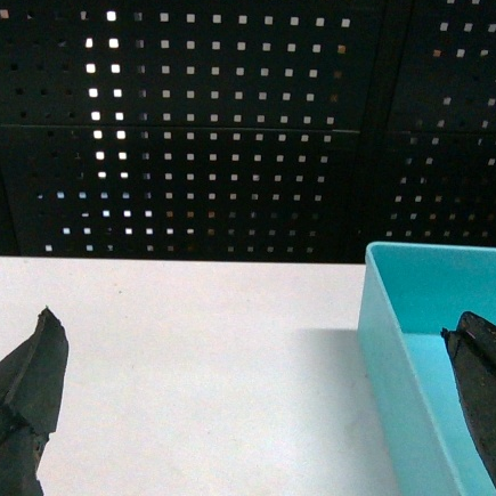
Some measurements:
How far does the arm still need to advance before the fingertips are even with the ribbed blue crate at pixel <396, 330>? 16.7 cm.
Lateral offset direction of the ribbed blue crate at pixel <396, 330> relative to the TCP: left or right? Right.
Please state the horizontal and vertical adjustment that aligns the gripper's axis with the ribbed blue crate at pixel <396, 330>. Right by 11.4 cm / down by 15.2 cm.
